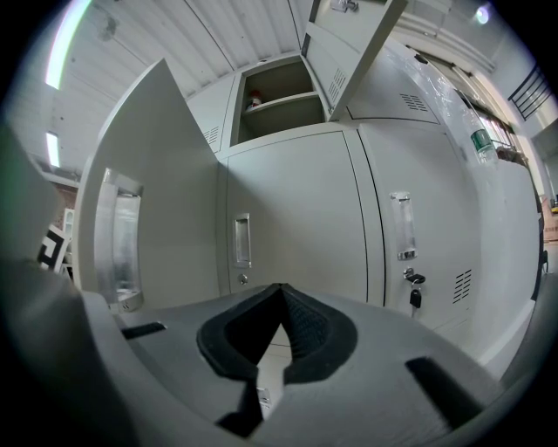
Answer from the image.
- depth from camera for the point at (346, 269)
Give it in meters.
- 0.193 m
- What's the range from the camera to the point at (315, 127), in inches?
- 9.3 in
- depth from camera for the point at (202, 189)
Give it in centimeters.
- 22.6 cm
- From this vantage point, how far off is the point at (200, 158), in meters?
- 0.207 m
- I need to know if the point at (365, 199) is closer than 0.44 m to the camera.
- yep
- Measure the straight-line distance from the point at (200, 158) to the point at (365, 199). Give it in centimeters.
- 30.1 cm
